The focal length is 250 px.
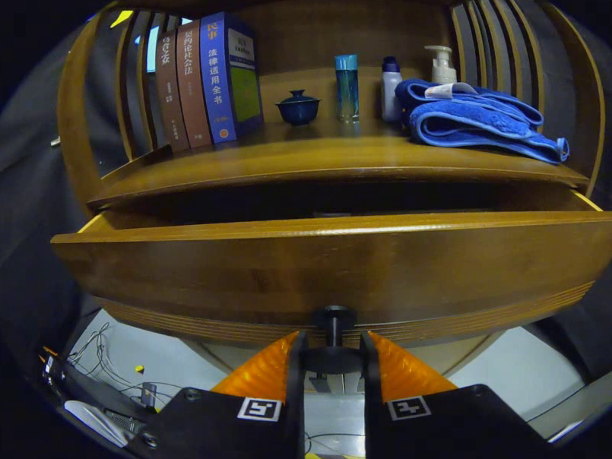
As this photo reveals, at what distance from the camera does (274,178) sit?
18.8 cm

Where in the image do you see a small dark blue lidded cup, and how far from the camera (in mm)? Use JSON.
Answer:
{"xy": [298, 106], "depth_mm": 388}

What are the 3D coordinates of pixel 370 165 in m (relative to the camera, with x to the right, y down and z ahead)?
(0.048, -0.057, 0.181)

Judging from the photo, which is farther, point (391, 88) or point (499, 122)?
point (391, 88)

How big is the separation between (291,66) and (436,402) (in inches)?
24.99

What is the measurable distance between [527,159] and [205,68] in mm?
482

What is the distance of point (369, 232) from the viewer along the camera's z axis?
11.0 centimetres

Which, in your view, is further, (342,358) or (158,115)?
(158,115)

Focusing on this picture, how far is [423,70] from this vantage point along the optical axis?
1.340 feet

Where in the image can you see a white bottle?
[391,89]

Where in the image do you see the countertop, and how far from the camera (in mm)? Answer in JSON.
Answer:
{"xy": [330, 162], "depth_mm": 196}

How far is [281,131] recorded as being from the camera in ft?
1.234

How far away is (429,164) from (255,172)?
14.1 cm

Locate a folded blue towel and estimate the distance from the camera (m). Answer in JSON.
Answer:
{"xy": [479, 118], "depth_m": 0.187}

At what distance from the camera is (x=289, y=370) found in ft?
0.312

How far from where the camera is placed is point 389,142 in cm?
24.6

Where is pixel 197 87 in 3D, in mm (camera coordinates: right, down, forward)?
(-190, -269, 321)

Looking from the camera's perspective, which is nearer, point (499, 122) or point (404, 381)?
point (404, 381)

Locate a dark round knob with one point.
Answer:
(335, 333)

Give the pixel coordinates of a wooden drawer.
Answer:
(337, 264)

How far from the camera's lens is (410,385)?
0.073 meters

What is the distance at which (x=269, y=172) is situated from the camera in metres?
0.192

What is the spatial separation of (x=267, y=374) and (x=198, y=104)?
1.418 ft
